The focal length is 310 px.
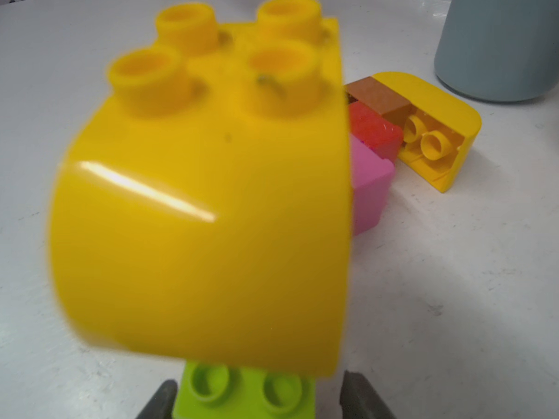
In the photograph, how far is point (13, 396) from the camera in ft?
0.317

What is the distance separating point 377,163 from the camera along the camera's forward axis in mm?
135

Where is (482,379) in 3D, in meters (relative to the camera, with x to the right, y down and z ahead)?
(0.064, 0.052, 0.112)

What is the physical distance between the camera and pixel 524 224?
155mm

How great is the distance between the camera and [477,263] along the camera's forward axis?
0.461 feet

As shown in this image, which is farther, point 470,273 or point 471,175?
point 471,175

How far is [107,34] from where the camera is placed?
299mm

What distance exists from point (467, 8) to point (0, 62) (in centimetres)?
38.3

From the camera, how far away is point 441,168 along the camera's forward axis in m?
0.165

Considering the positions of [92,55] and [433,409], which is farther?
[92,55]

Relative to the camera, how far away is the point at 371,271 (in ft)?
0.444

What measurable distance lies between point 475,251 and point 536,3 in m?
0.134

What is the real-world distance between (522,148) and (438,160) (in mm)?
60

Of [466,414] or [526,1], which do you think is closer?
[466,414]

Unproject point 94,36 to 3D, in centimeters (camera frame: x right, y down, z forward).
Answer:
(-19.1, -16.7, 29.8)

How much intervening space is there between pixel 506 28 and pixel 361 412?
0.697ft

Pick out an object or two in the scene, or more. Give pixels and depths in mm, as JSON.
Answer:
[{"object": "yellow curved brick", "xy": [206, 192], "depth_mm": 43}, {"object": "lime green brick", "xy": [243, 402], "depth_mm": 77}]

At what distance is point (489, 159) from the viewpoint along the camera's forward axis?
18.3 centimetres
